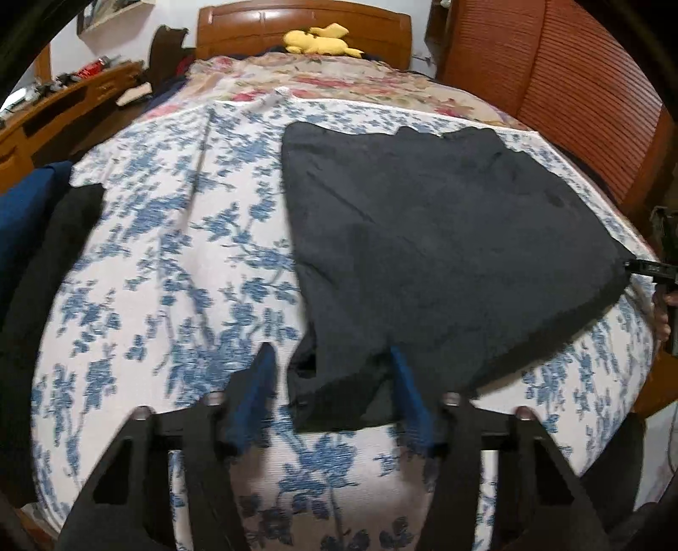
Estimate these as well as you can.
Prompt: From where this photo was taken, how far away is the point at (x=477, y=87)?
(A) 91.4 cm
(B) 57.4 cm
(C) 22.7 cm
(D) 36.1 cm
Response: (A)

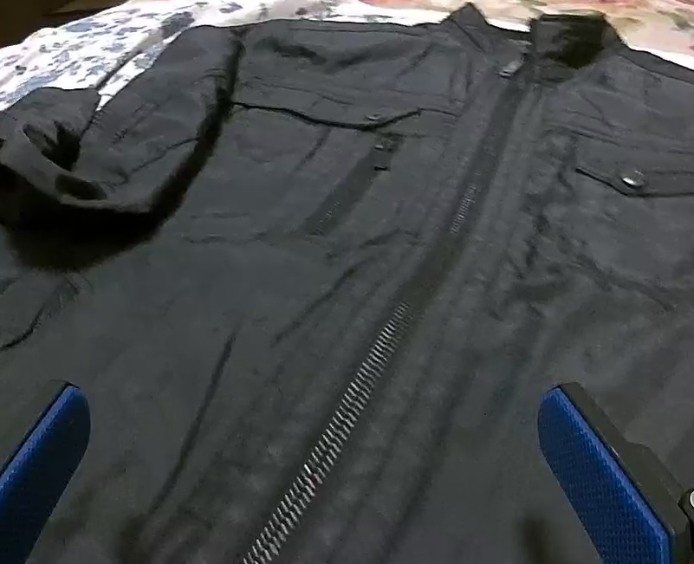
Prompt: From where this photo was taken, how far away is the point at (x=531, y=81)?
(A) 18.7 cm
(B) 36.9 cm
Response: (B)

